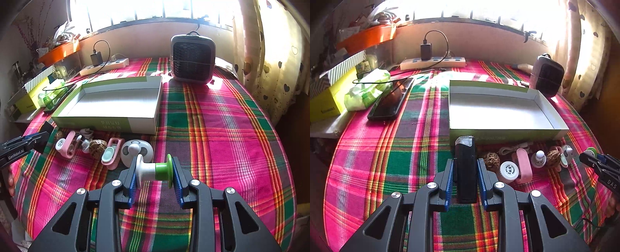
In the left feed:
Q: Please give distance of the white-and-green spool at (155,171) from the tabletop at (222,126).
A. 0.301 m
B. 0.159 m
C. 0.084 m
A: B
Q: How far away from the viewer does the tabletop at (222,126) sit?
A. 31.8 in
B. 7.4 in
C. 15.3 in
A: B
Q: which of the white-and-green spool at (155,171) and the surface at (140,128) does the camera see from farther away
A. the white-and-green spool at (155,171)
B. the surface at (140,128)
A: B
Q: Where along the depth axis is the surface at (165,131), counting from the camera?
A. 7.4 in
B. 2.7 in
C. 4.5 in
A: A
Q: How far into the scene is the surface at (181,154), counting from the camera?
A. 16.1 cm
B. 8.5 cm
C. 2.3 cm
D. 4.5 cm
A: A
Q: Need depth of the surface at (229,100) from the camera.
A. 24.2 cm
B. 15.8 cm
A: A
